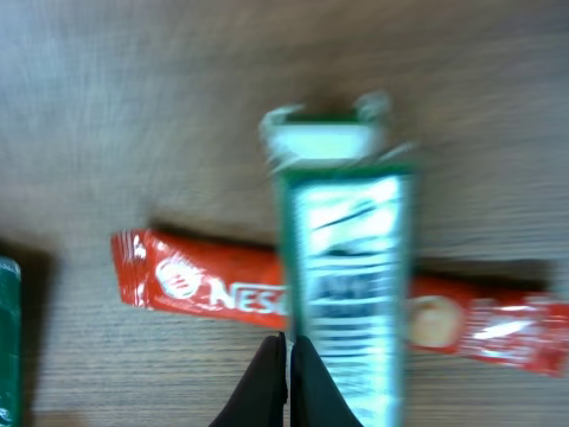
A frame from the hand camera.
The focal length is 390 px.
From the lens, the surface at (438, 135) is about 11.4 centimeters away.
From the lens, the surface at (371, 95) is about 11.1 centimeters away.
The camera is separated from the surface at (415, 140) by 11.5 centimeters.
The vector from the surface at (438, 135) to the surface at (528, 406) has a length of 11.7 centimeters.
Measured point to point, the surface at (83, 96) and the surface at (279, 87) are 6.0 centimeters apart.
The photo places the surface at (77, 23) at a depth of 10.9 centimeters.
